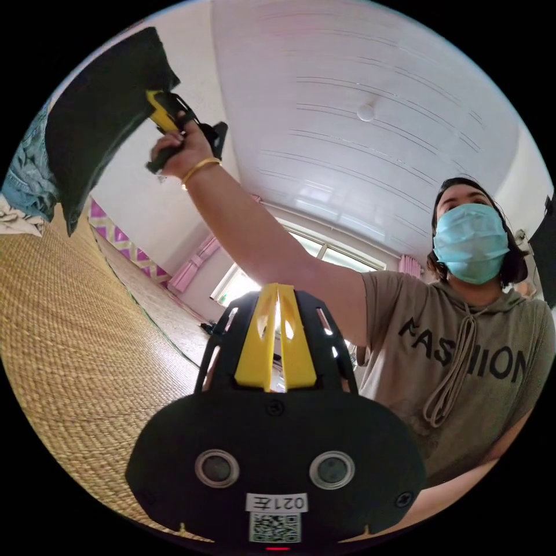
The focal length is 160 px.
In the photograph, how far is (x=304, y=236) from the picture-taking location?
13.349ft

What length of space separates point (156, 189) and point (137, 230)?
78.6 centimetres

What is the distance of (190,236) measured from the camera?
3350mm

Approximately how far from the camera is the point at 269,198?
3999mm

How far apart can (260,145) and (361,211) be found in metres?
2.510

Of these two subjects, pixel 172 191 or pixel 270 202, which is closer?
pixel 172 191

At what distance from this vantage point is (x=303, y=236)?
13.401ft

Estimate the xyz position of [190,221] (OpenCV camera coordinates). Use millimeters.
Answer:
(-1995, -1348, 3154)

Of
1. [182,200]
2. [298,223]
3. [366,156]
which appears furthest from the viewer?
[298,223]

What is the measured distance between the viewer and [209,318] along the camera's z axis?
9.906ft

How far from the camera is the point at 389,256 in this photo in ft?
11.931

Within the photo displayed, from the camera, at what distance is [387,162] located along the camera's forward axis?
183.6cm

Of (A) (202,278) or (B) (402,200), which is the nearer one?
(B) (402,200)

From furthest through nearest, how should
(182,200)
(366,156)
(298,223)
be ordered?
(298,223)
(182,200)
(366,156)

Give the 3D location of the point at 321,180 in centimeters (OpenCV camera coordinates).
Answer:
(81.7, -204.4, 286.6)

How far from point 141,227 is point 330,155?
3572 millimetres

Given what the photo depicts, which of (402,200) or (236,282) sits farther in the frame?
(236,282)

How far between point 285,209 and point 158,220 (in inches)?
119.04

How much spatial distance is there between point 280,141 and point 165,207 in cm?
249.5

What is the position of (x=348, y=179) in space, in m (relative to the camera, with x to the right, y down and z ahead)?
(1.258, -1.915, 2.525)

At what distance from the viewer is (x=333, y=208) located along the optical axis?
336.8 centimetres

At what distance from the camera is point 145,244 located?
2.406 meters

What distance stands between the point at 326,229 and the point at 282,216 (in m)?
1.181
